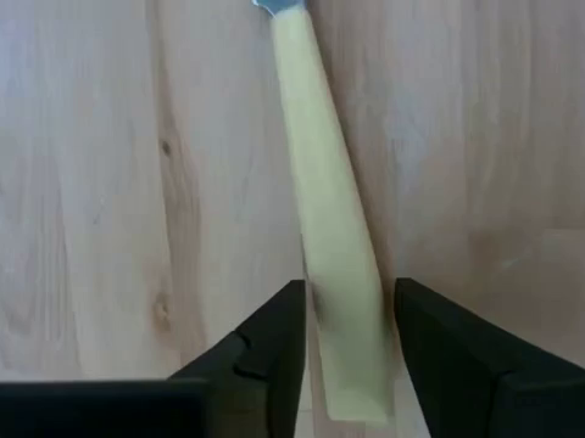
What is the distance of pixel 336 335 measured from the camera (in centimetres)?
11.1

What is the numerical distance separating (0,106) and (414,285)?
179 millimetres

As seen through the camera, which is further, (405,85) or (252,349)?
(405,85)

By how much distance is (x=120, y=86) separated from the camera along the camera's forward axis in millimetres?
143

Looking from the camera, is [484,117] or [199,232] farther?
[199,232]

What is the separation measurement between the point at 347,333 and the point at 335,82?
0.071 meters

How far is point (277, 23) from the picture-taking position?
0.111 m

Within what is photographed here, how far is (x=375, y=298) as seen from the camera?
0.351 ft

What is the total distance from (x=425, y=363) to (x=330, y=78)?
0.258 ft

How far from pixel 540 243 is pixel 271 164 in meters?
0.078

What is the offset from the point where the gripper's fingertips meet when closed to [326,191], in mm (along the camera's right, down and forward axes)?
(-6, -28, 0)

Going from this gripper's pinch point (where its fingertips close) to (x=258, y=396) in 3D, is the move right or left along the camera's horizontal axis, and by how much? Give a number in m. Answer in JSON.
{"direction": "left", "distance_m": 0.020}

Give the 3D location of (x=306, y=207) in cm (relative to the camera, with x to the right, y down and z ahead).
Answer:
(0.4, -0.3, 11.2)

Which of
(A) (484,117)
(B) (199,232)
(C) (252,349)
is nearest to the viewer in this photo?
(C) (252,349)

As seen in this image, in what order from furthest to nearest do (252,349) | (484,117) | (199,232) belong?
(199,232) → (484,117) → (252,349)

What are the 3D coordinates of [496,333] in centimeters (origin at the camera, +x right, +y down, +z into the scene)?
(3.7, 2.1, 7.0)

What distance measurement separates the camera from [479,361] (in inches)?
2.40

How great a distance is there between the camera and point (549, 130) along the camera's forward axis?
0.313 ft

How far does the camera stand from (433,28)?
103 mm

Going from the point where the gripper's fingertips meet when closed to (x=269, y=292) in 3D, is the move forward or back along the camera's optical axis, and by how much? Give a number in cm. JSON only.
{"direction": "forward", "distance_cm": 2.0}

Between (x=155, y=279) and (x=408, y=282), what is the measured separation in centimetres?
9.5

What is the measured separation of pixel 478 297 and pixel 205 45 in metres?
0.113

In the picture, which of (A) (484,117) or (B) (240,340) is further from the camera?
(A) (484,117)

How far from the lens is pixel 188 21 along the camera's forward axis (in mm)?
129

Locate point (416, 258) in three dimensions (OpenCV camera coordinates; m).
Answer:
(0.036, 0.011, 0.112)

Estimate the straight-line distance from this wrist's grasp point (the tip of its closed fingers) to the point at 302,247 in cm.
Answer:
2.0

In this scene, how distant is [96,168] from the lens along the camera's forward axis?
0.501 feet
